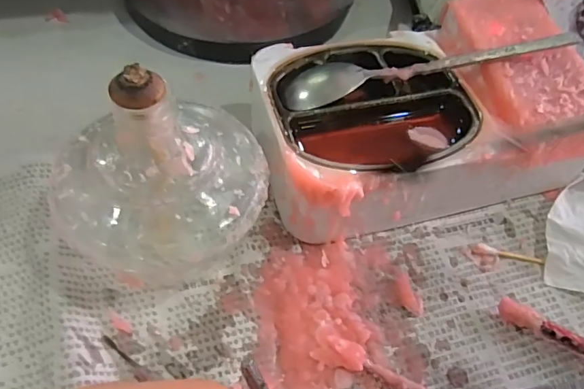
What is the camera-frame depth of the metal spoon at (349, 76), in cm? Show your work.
Opposite edges: (283, 104), (573, 33)
Actual size across the view ≈ 17.0 cm
Apparent size = sqrt((573 - 283)^2 + (104 - 33)^2) = 299 px
Focal length ≈ 470 px
Depth = focal length * actual size / apparent size = 470 * 17.0 / 299 = 26.7 cm
